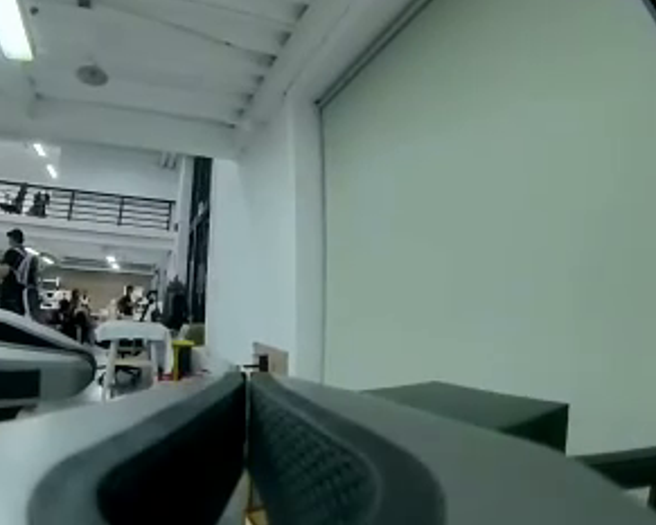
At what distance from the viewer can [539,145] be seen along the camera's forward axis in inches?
39.99

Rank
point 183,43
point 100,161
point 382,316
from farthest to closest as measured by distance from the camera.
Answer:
1. point 100,161
2. point 183,43
3. point 382,316

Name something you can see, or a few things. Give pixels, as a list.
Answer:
- fridge [479,413]

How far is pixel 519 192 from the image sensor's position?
1.091 m

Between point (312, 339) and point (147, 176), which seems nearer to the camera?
point (312, 339)

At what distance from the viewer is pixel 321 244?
2086mm

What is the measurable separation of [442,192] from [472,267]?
0.320 meters

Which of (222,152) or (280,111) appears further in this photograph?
(222,152)

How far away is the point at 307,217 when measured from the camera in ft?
6.809

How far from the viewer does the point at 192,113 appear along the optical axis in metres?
2.721

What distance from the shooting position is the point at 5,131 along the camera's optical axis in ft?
6.790

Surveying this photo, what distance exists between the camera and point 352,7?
4.831 feet

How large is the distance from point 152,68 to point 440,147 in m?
2.116

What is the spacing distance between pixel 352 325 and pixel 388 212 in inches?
24.49

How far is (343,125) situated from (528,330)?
1493 mm

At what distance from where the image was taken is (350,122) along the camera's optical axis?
1915mm

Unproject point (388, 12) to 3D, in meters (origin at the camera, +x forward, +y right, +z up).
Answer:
(1.466, 0.366, 1.231)

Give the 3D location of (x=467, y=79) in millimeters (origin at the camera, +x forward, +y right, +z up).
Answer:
(1231, 583, 694)
